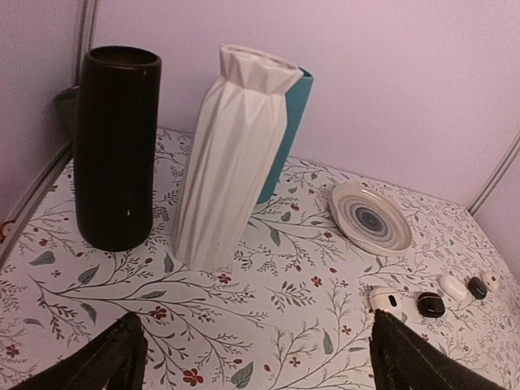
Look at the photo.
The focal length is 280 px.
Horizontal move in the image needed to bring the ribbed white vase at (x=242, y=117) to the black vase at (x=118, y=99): left.
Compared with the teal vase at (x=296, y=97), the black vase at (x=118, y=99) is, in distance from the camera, closer.
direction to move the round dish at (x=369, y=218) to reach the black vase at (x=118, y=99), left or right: left
